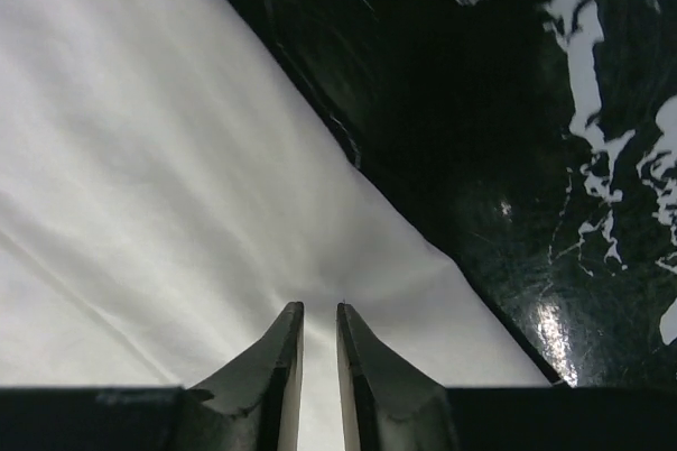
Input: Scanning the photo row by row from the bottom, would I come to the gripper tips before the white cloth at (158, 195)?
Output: yes
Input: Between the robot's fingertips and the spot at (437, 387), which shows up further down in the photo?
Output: the spot at (437, 387)
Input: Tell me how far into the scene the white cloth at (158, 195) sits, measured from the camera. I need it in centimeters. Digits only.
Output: 14.6
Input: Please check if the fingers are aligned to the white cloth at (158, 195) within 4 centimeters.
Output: no
